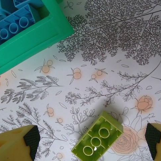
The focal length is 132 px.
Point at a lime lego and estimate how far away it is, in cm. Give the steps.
Position in the image: (96, 141)
Edges: (87, 131), (108, 148)
Span in the image = √((108 − 87)² + (148 − 131)²) = 27 px
True span ≈ 3.1 cm
Depth = focal length × true span / span in the image = 132 × 3.1 / 27 = 15.2 cm
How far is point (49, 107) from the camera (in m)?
0.191
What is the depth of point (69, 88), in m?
0.181
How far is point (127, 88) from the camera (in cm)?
16.4
